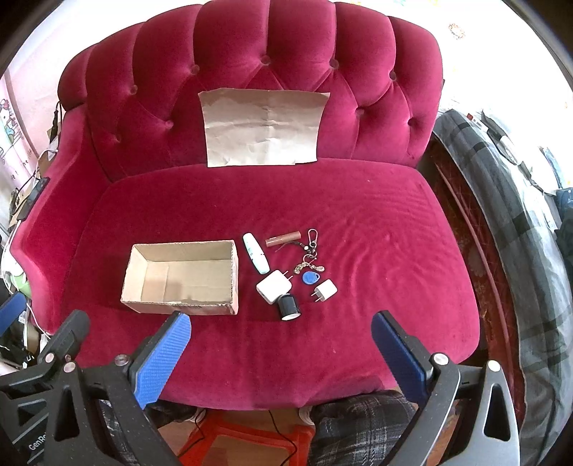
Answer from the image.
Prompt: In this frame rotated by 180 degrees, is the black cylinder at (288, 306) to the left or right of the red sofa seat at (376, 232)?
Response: right

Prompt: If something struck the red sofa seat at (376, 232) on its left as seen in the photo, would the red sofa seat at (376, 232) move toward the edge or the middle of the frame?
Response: the edge

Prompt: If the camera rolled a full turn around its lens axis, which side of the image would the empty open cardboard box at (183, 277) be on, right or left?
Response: left

